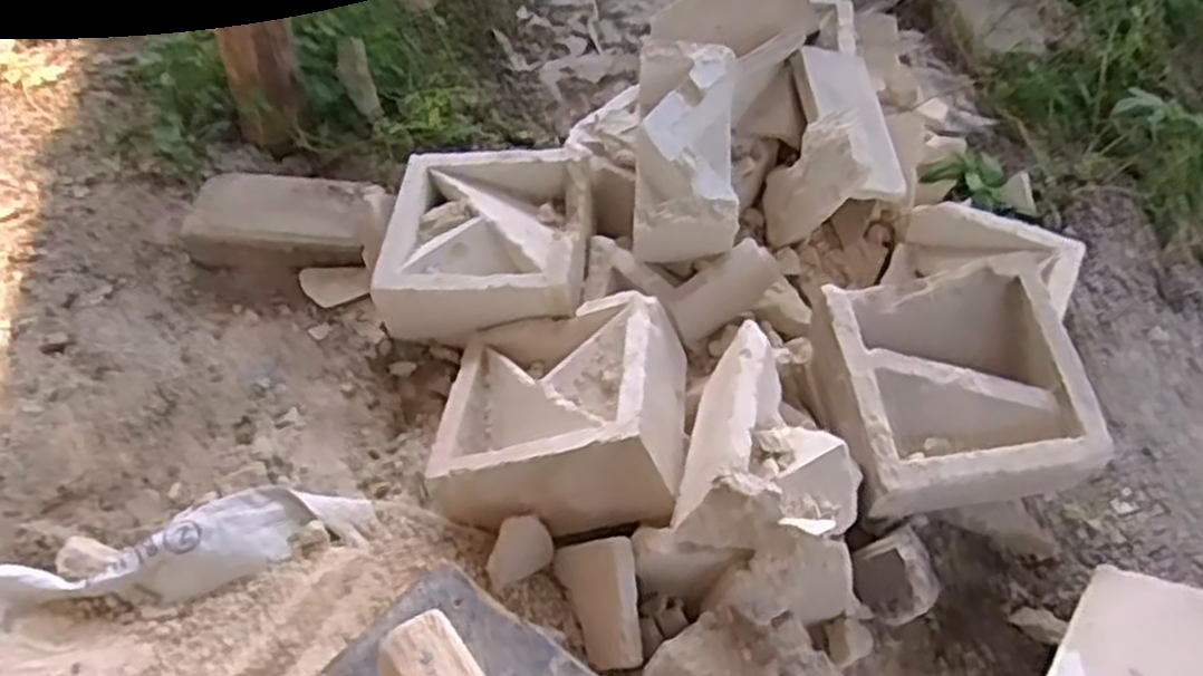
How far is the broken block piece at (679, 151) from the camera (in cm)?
90.1
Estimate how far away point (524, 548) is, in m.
0.744
